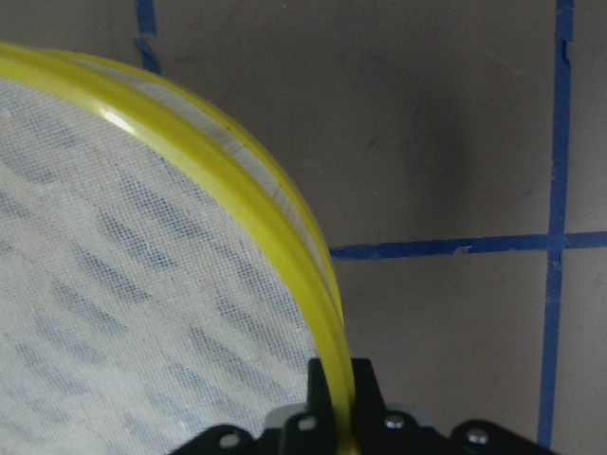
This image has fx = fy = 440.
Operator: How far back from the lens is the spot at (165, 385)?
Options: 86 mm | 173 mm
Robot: 173 mm
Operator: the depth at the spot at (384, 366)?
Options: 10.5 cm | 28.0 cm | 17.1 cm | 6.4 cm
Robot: 28.0 cm
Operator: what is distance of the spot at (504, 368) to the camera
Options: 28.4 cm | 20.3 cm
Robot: 28.4 cm
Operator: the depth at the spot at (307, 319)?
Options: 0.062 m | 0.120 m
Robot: 0.120 m
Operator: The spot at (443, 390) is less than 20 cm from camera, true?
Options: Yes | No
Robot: No
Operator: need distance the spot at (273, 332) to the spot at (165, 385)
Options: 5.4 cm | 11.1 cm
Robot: 5.4 cm
